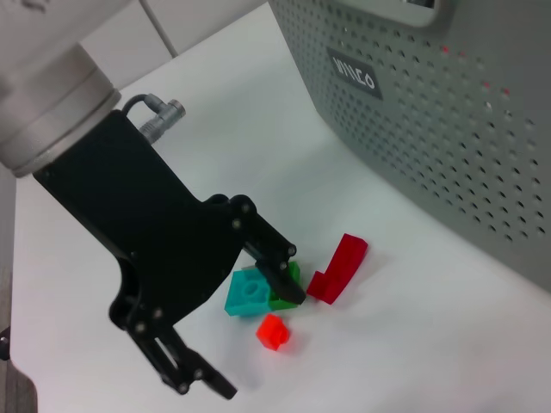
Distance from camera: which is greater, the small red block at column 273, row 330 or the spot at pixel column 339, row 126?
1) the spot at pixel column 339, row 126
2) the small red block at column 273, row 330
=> 1)
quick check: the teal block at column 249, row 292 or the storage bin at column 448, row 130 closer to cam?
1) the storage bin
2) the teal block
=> 1)
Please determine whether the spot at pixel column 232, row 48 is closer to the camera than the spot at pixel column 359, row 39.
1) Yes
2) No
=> 2)
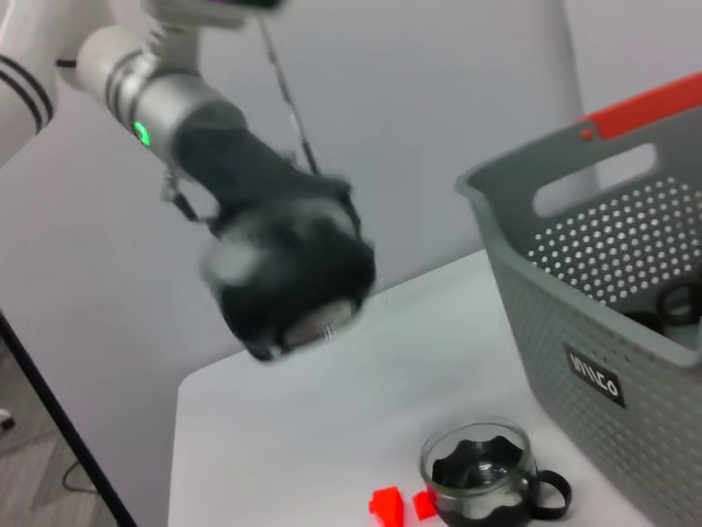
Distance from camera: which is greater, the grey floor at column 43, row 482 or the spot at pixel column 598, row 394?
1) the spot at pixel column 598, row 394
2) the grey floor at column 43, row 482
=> 2)
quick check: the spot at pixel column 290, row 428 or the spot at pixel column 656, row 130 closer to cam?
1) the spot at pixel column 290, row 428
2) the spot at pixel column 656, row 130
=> 2)
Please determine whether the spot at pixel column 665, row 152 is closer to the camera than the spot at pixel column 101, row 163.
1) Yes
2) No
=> 1)
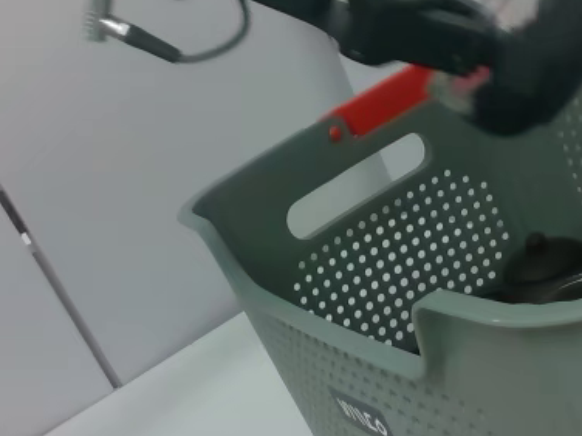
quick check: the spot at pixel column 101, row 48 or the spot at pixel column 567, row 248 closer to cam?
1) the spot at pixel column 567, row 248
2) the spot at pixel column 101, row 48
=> 1)
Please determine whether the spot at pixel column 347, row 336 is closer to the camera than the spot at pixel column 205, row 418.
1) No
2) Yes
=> 2)
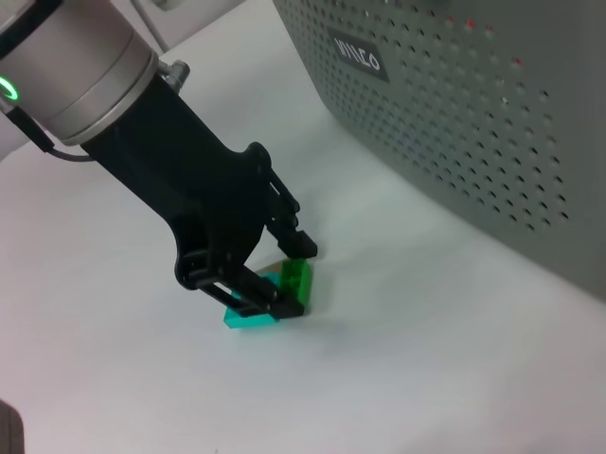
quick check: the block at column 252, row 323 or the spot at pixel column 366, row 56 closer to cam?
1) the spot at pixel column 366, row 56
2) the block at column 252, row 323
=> 1)
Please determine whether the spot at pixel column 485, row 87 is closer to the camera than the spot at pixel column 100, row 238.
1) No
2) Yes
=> 2)
